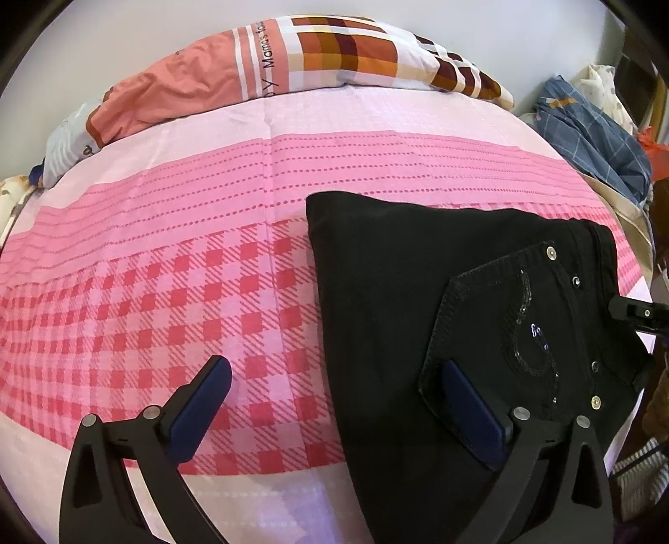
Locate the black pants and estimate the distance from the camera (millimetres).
(418, 301), 120 mm
